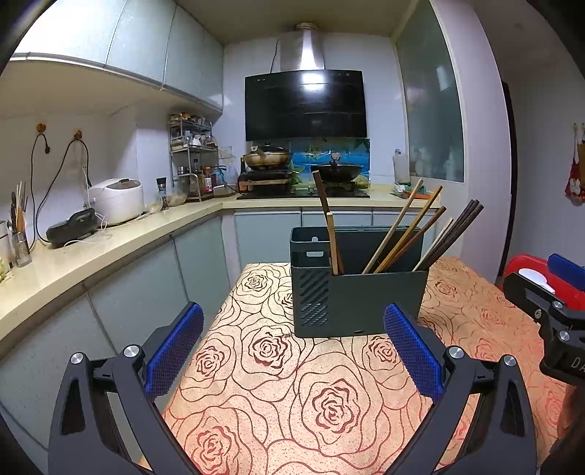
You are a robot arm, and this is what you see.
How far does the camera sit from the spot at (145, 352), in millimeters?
The camera is 63 millimeters from the spot at (145, 352).

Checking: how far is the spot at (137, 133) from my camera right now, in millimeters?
895 millimeters, roughly.

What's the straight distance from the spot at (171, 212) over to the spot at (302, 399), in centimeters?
Roughly 100.3 centimeters.

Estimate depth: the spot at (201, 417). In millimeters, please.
Depth: 191 millimeters.

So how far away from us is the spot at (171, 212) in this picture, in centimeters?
Approximately 96.6 centimeters.

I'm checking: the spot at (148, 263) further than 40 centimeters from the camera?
yep

